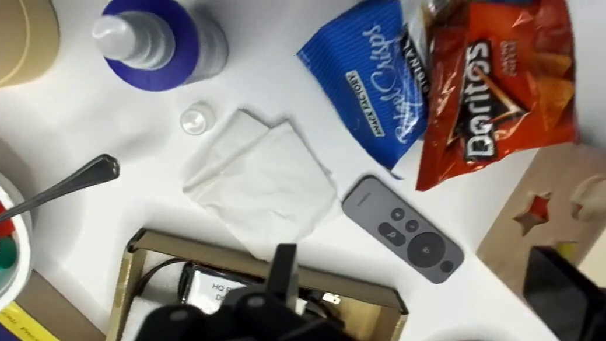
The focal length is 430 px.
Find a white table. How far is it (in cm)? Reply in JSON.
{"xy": [129, 211], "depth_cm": 39.9}
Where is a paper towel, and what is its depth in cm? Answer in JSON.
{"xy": [269, 180], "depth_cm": 39.8}
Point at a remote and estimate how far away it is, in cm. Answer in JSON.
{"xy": [403, 228], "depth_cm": 42.3}
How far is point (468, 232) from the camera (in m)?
0.44
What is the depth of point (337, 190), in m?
0.41
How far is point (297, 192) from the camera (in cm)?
40.3
